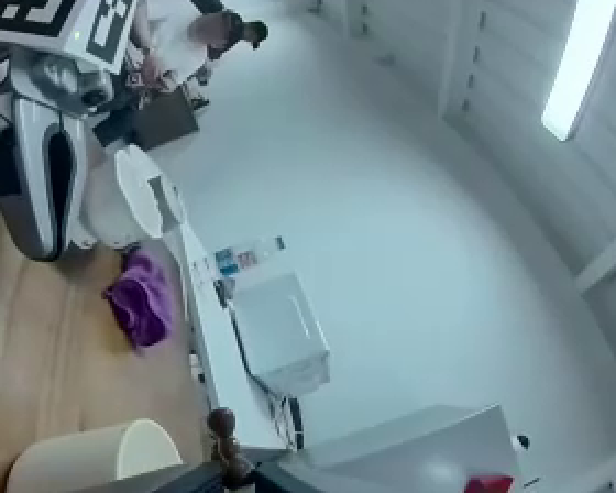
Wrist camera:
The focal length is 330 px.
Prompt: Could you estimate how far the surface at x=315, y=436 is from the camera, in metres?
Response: 1.475 metres

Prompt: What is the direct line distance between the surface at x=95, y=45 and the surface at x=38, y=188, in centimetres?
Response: 9.7 centimetres

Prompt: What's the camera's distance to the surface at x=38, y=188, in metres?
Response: 0.166 metres

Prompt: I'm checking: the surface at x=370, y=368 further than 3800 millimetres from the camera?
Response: No

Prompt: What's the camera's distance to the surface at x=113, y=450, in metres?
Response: 0.129 metres

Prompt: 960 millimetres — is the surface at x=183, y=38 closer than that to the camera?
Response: No

